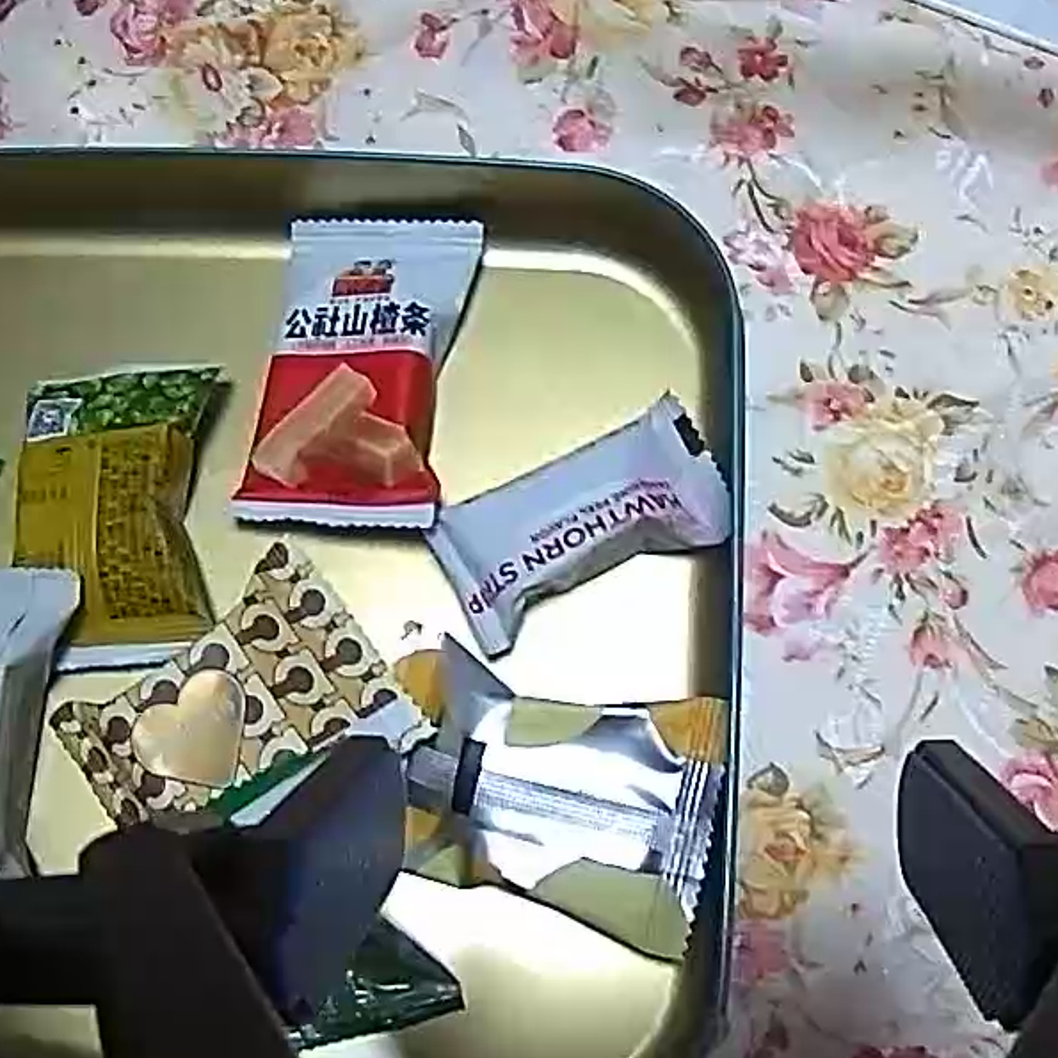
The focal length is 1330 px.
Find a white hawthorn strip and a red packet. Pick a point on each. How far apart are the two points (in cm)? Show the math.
White hawthorn strip: pixel (587, 521), depth ≈ 27.5 cm
Red packet: pixel (356, 379), depth ≈ 28.9 cm
Offset in the image plane ≈ 6.0 cm
Depth offset = 28.9 − 27.5 = 1.4 cm
Straight-line distance = √(offset in the image plane² + depth offset²) = √(6.0² + 1.4²) = 6.2 cm
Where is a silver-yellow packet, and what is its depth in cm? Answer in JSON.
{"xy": [578, 788], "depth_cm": 25.2}
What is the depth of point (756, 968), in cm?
25.7
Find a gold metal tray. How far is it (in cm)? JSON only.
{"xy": [98, 169], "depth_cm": 29.6}
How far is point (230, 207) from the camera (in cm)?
30.7
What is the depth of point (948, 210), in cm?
32.2
